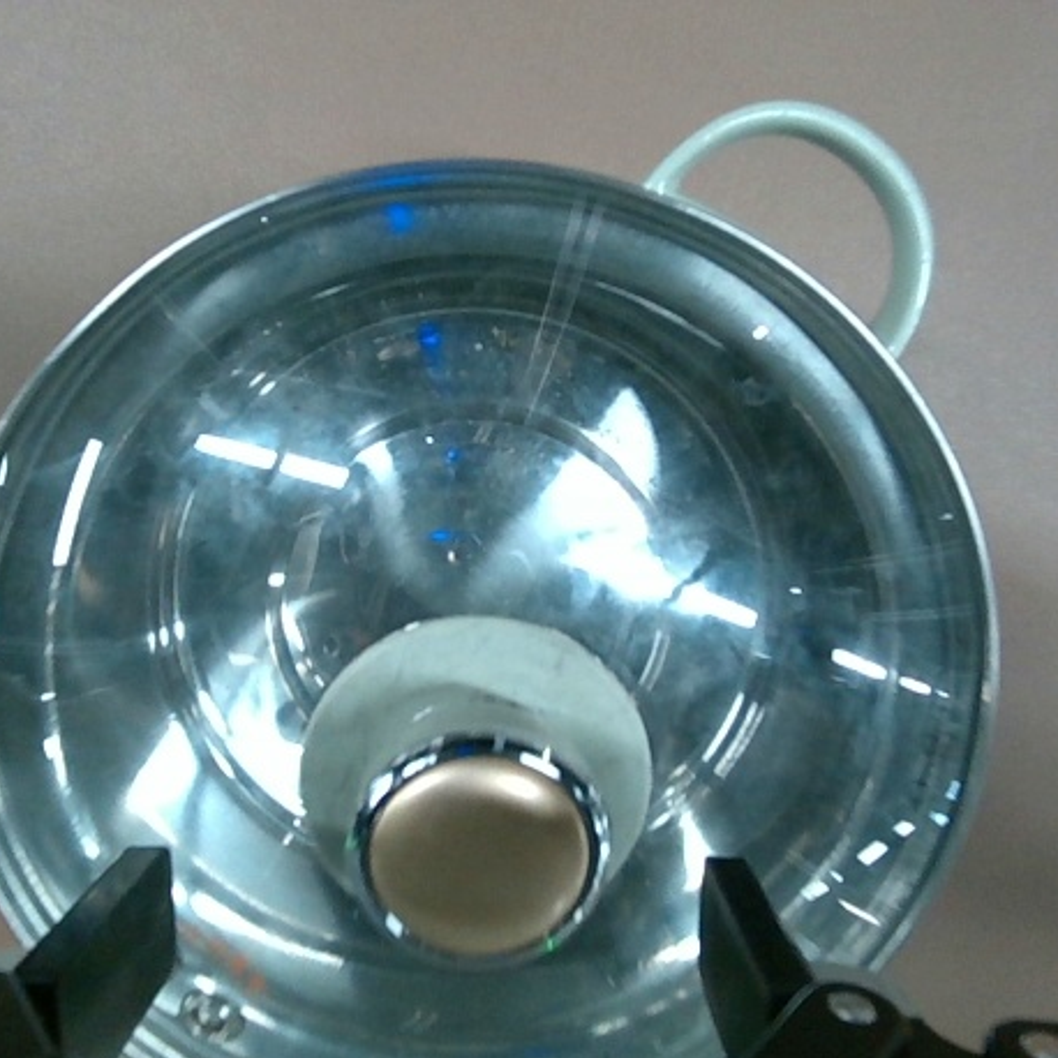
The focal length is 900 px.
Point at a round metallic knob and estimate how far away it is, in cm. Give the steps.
Pixel: (479, 860)
Opposite edges: (374, 894), (585, 819)
Span in the image = sqrt((585 - 374)**2 + (894 - 819)**2) = 224 px
True span ~ 3.7 cm
Distance = focal length * true span / span in the image = 900 * 3.7 / 224 = 14.9 cm
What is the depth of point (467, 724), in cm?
15.1
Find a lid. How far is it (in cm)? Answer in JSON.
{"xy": [407, 393], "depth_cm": 24.8}
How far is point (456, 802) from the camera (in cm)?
14.5
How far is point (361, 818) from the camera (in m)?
0.147
